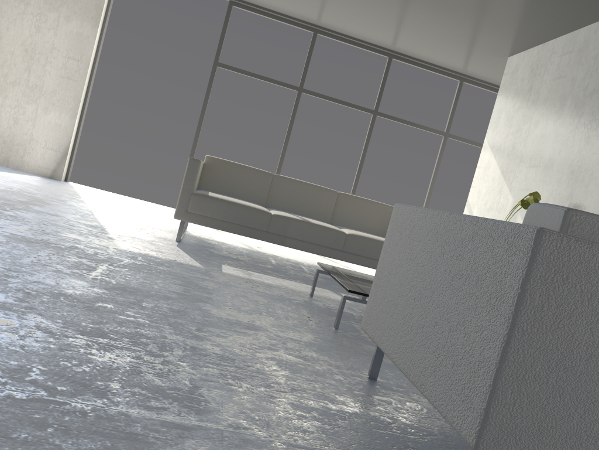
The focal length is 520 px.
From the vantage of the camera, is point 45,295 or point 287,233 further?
point 287,233

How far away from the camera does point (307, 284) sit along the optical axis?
3.31 metres

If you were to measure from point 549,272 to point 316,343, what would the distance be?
1.18 meters

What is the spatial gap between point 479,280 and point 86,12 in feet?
18.8

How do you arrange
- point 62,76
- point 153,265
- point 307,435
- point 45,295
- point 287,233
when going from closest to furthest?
point 307,435 < point 45,295 < point 153,265 < point 287,233 < point 62,76

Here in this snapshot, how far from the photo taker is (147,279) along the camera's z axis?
2297mm

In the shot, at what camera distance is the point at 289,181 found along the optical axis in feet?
14.0

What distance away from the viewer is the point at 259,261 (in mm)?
3730

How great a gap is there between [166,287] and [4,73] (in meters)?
4.54

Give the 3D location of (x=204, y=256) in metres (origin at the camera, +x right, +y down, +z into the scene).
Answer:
(-0.60, 0.20, 3.29)

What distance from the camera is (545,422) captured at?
985 millimetres

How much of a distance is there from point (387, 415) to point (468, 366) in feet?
1.61

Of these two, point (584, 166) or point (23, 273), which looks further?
point (584, 166)

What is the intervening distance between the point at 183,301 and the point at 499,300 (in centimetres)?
139

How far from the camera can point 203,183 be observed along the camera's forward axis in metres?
4.18

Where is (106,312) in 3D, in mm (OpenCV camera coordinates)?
(-632, 286, 1695)

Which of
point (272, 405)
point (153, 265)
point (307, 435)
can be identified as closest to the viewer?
point (307, 435)

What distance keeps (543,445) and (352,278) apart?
5.63 ft

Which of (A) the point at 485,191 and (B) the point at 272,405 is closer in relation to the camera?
(B) the point at 272,405

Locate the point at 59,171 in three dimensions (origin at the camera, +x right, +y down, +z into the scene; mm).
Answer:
(-2620, -585, 5674)

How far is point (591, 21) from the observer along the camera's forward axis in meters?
4.18

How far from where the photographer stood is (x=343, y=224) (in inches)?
173

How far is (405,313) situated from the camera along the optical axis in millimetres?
1424
